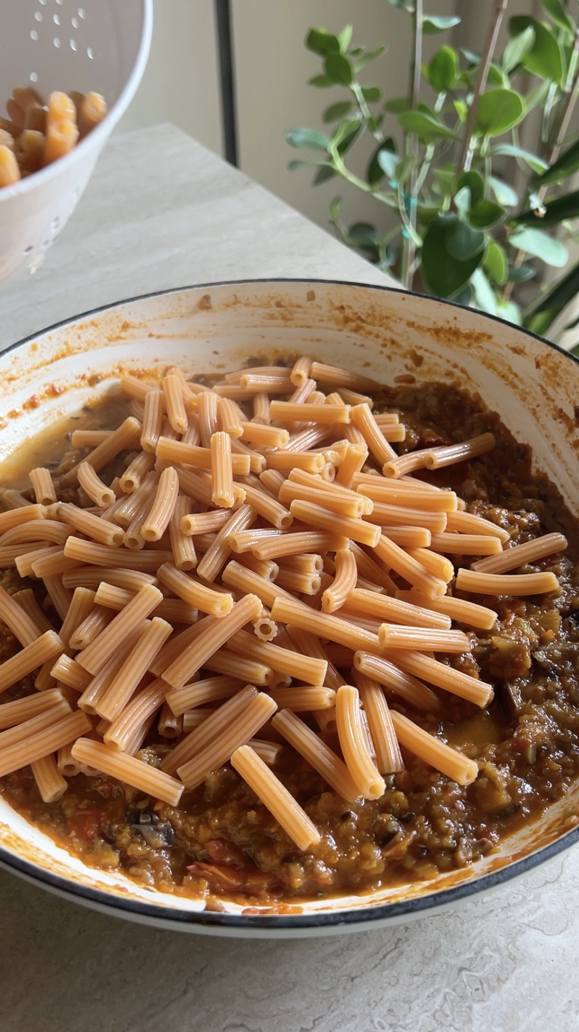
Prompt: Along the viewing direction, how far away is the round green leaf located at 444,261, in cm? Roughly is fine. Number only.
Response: 76

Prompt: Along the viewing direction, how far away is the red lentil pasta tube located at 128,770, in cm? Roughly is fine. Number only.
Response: 50

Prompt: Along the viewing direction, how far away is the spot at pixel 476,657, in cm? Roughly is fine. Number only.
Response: 55

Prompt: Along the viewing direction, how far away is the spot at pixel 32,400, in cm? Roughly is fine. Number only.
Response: 69

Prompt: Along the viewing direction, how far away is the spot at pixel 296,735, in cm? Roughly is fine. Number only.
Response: 52

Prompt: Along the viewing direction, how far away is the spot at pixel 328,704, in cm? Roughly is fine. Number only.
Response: 52

